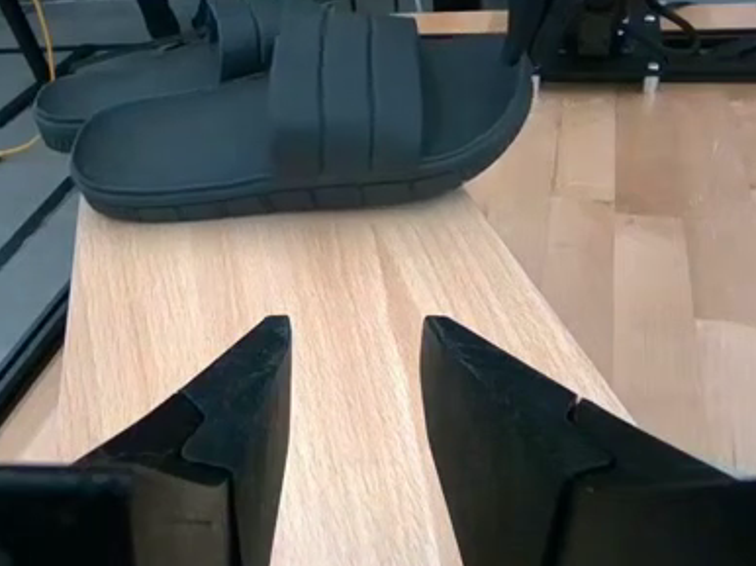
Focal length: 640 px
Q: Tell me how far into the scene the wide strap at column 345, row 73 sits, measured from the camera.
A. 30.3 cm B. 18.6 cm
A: A. 30.3 cm
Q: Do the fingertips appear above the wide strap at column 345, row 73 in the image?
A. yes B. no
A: B. no
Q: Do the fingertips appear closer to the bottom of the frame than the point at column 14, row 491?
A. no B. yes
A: A. no
